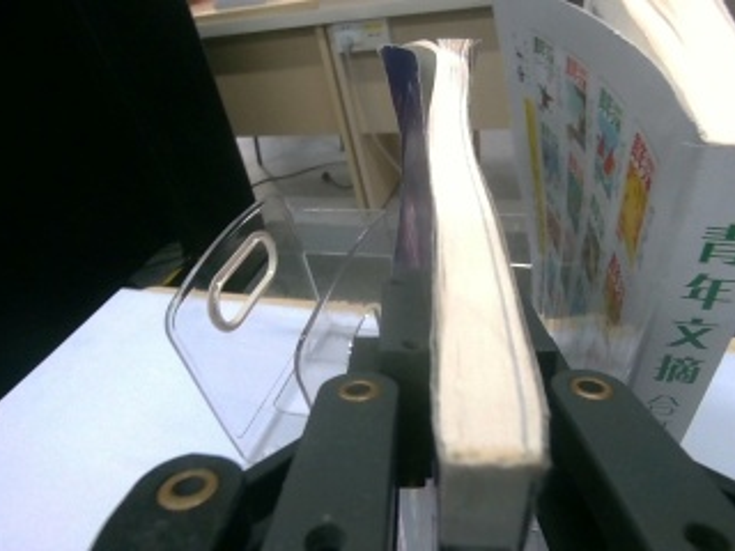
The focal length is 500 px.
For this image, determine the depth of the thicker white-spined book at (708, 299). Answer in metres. 0.094 m.
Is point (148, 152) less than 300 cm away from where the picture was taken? Yes.
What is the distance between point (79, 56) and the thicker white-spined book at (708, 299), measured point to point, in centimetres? 155.4 cm.
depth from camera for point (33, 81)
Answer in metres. 1.254 m.
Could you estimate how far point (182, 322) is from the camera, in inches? 11.7 in.
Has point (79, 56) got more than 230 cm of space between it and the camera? No.
